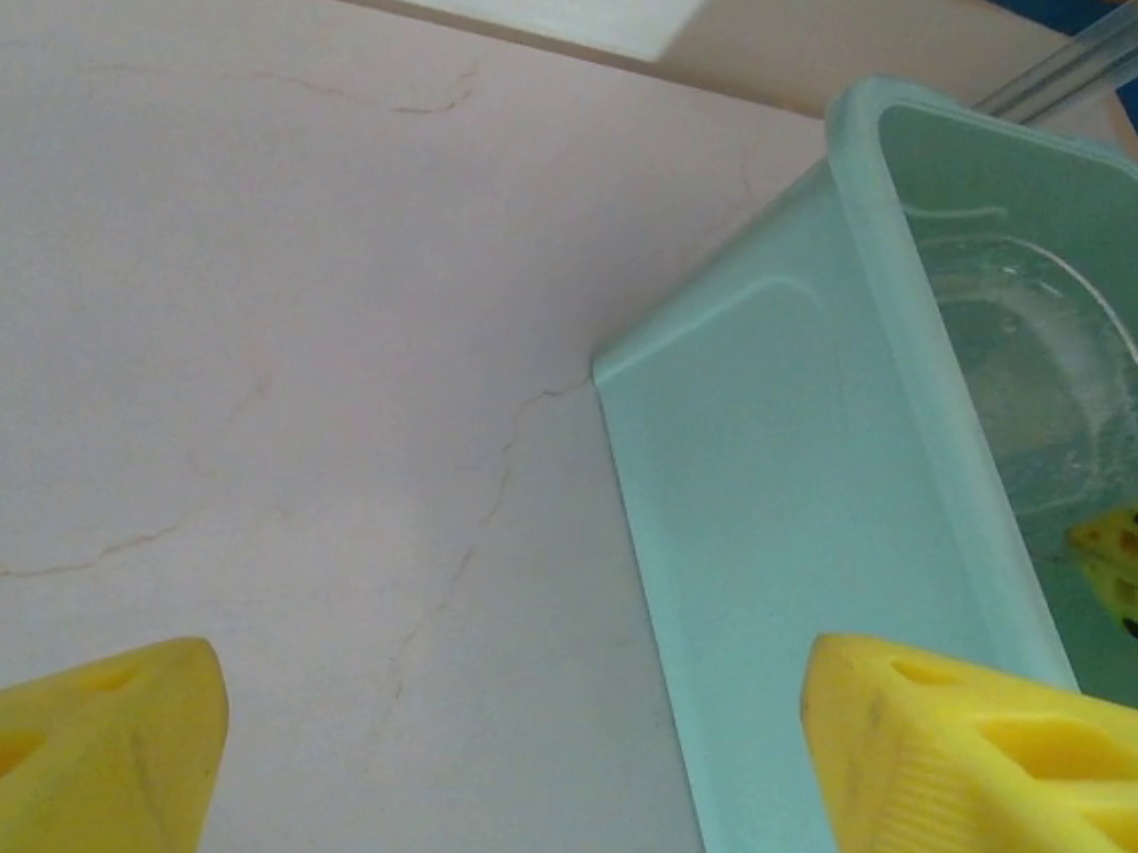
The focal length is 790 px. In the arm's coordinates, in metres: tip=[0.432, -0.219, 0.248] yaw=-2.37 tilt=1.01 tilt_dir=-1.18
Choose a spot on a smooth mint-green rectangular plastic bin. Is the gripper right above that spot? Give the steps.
Smooth mint-green rectangular plastic bin: pixel (809, 479)
Spot straight below the gripper: (186, 738)
Error right in the picture: about 0.185 m
Error up in the picture: about 0.084 m
Picture right, in the arm's axes = (cos(yaw), sin(yaw)) = (cos(-2.37), sin(-2.37)) = (-0.717, -0.697)
Picture up, in the arm's axes = (-sin(yaw), cos(yaw)) = (0.697, -0.717)
Move = error right * picture right + error up * picture up = 0.185 * (-0.717, -0.697) + 0.084 * (0.697, -0.717) = (-0.074, -0.189) m
Target = tip + move = (0.432, -0.219) + (-0.074, -0.189) = (0.358, -0.408) m
Length of the move = sqrt((-0.074)^2 + (-0.189)^2) = 0.203 m
Lined up (within 0.02 m)? 0.203 >= 0.02, so no
